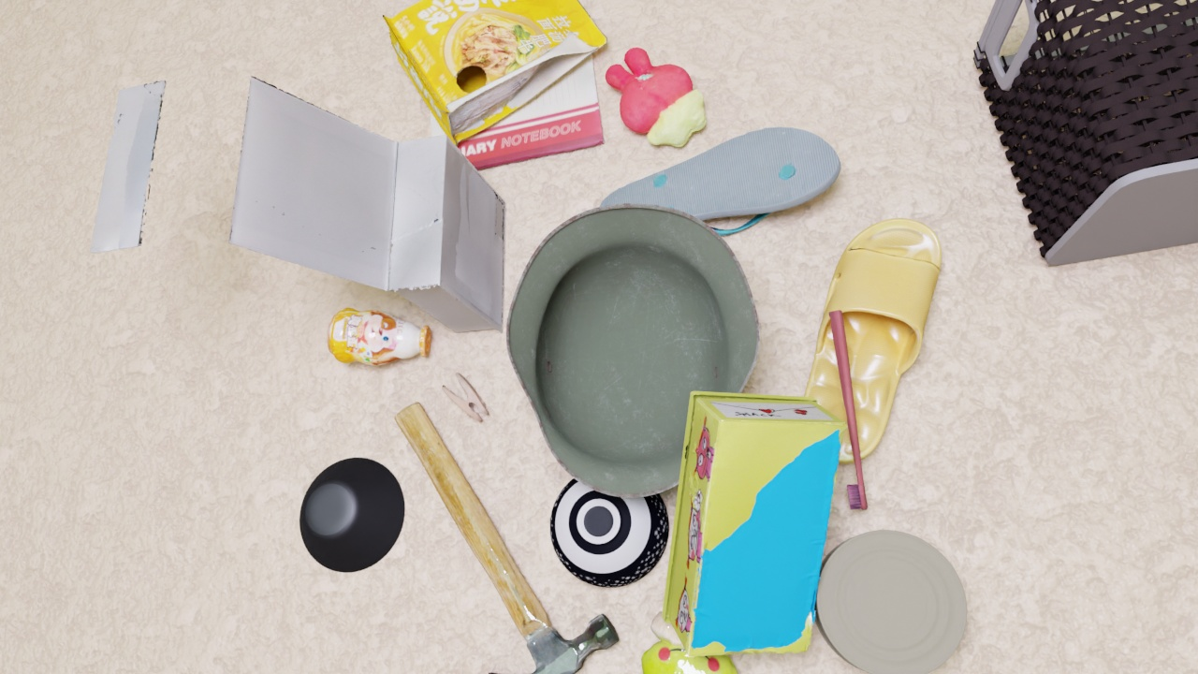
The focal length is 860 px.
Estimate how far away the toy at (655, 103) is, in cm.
98.4
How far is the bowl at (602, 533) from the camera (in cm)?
84.7
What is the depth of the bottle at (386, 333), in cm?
96.0
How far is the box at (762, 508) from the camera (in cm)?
75.1
